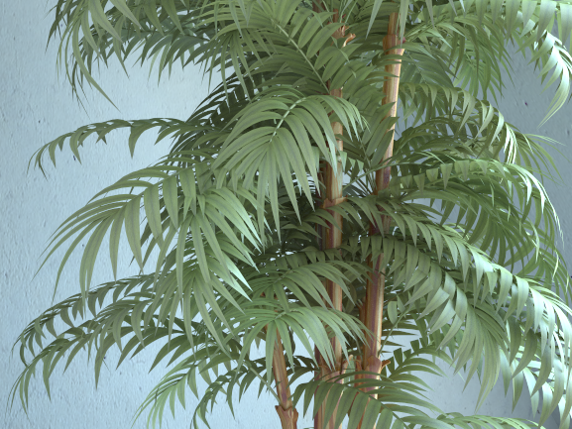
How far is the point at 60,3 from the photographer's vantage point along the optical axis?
1.26m

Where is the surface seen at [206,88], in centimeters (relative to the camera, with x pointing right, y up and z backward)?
(-22, 35, -243)

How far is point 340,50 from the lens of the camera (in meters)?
1.18

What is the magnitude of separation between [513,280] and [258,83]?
0.55m

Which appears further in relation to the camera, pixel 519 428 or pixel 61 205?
pixel 61 205

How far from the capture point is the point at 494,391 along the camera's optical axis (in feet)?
9.78

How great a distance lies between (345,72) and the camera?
1.27m

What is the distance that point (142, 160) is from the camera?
91.6 inches

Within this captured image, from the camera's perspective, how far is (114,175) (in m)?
2.29

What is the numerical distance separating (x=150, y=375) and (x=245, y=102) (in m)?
1.13

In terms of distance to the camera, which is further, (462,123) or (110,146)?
(110,146)

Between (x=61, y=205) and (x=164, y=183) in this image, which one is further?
(x=61, y=205)

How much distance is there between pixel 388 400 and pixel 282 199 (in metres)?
0.32

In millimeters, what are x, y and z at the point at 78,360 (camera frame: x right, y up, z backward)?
(-528, -371, -2226)

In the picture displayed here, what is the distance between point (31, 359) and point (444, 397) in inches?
53.6

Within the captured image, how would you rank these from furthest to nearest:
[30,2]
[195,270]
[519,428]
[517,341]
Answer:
[30,2]
[519,428]
[517,341]
[195,270]

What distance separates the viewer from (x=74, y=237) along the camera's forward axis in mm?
2226

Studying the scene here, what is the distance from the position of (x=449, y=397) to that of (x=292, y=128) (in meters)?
1.99

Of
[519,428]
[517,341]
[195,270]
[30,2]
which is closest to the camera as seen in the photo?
[195,270]

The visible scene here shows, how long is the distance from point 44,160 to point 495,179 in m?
1.24

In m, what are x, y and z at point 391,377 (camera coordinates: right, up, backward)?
(0.17, -0.26, -1.41)

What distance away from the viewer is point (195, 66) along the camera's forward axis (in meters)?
2.42

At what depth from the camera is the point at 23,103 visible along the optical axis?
2.16 metres
